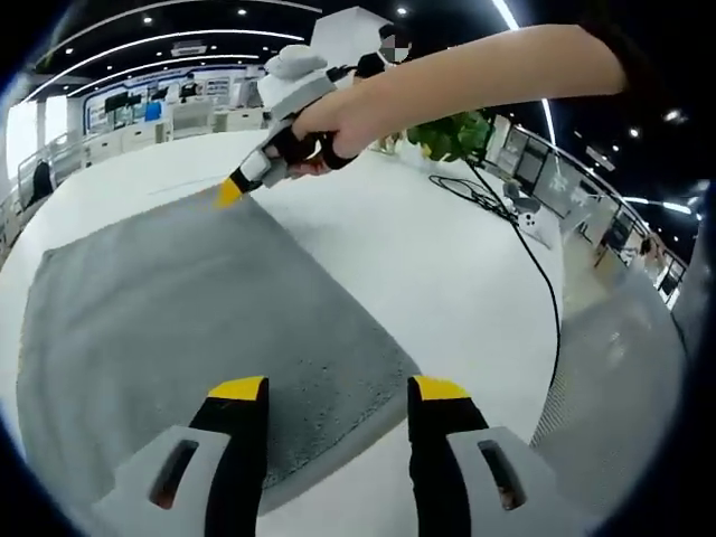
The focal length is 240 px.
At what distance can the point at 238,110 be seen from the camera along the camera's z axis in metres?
1.922

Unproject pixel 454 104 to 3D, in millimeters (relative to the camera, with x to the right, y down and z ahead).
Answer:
(80, -125, 132)

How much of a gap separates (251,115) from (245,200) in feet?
8.328

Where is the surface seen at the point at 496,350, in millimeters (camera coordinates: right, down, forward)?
(144, 77, 188)

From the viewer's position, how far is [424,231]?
0.343 metres

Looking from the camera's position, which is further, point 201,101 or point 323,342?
point 201,101

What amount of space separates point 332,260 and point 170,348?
17.4cm

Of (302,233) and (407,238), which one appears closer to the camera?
(302,233)

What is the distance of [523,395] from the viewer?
0.150m

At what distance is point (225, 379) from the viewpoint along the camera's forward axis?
126mm

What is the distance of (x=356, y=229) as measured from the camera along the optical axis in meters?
0.301

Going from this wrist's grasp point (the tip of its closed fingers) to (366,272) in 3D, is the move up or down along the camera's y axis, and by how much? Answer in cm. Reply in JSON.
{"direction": "up", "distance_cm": 4.9}

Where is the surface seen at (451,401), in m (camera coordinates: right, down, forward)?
(0.043, 0.054, 0.081)

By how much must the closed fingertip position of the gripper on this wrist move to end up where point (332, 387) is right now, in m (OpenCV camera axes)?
(-0.007, 0.024, 0.014)

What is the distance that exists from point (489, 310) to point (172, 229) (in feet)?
1.262

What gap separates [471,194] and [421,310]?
566mm

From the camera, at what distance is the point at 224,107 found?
201.9cm

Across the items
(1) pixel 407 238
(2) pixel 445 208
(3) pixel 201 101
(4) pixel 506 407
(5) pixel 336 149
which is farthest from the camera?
(3) pixel 201 101

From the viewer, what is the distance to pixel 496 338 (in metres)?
0.200

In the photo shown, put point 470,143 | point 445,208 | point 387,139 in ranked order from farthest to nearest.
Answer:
point 387,139 → point 470,143 → point 445,208

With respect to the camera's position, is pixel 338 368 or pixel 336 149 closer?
pixel 338 368

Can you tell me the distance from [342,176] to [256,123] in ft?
8.008

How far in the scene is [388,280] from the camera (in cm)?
23.7

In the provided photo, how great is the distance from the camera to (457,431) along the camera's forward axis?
0.200 ft

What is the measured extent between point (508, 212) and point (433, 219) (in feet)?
1.225

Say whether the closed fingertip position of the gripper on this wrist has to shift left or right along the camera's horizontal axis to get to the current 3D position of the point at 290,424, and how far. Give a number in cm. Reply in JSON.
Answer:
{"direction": "left", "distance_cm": 3.1}

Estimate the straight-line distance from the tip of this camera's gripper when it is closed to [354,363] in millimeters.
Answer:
34
